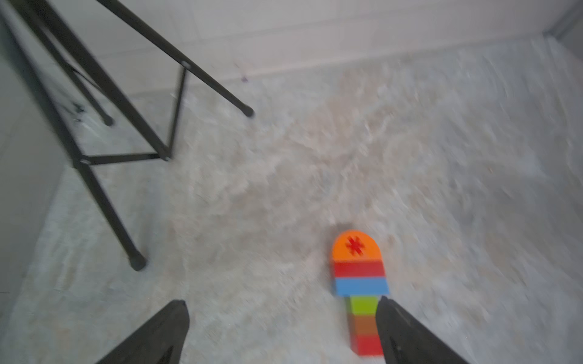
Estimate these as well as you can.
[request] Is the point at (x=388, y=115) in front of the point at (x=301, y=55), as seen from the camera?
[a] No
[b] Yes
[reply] b
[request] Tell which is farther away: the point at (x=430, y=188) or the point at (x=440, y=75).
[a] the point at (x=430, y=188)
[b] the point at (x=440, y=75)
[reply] b
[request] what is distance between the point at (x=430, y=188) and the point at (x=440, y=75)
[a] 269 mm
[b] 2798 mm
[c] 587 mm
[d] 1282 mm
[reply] a
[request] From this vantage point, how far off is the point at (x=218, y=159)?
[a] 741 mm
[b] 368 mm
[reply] b
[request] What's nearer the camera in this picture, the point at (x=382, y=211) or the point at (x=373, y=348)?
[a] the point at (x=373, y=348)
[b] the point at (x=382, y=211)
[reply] a
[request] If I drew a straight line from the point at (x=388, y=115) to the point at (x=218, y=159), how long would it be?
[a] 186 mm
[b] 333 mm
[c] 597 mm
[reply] b
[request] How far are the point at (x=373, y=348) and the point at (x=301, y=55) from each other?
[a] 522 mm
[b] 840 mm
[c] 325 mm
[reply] a
